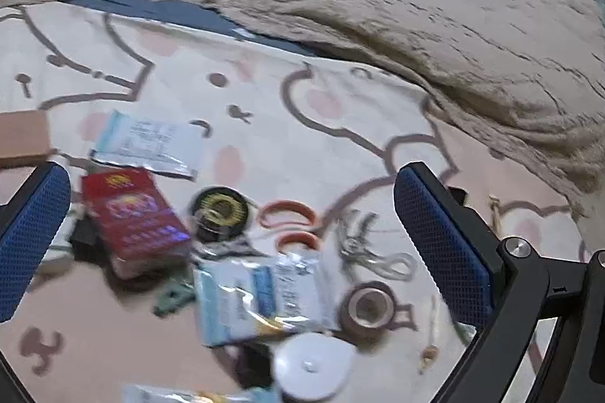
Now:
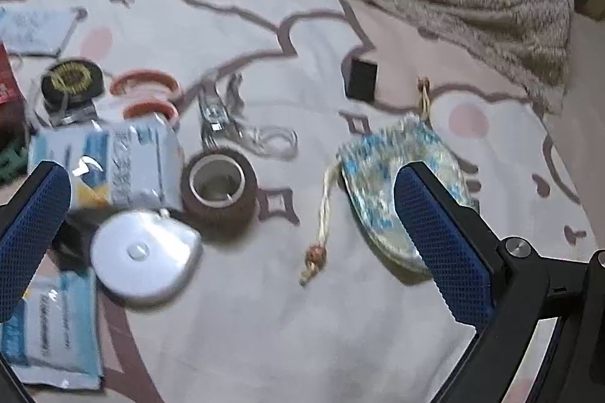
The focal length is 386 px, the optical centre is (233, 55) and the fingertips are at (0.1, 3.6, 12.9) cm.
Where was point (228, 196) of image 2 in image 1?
[379, 318]
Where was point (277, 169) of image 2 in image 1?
[400, 289]
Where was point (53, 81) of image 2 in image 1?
[208, 214]
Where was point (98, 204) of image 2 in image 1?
[273, 332]
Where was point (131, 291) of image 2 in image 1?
[310, 396]
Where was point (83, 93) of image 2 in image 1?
[237, 225]
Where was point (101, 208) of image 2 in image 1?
[275, 334]
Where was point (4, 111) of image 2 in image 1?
[174, 251]
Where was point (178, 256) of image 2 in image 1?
[341, 366]
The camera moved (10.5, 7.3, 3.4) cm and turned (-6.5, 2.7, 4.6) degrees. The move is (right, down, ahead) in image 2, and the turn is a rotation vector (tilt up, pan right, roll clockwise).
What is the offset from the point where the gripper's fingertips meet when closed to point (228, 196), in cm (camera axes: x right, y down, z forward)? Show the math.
Same point in image 1: (379, 318)
Lens distortion: too large to triangulate
Depth by eye ≈ 19.7 cm
Right of the camera ≈ -0.2 cm
Down from the camera ≈ 7.5 cm
From the fingertips = (right, down, depth) − fingertips = (-0.2, 7.5, 19.7) − (0.1, 3.6, 12.9) = (-0.3, 3.9, 6.8) cm
If I closed now, would that point be between the fingertips? no
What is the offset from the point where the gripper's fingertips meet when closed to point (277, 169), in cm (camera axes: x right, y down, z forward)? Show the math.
Same point in image 1: (400, 289)
Lens distortion: too large to triangulate
Depth by eye ≈ 23.4 cm
Right of the camera ≈ 2.8 cm
Down from the camera ≈ 7.2 cm
From the fingertips = (right, down, depth) − fingertips = (2.8, 7.2, 23.4) − (0.1, 3.6, 12.9) = (2.7, 3.6, 10.5) cm
If I closed now, would that point be between the fingertips? no
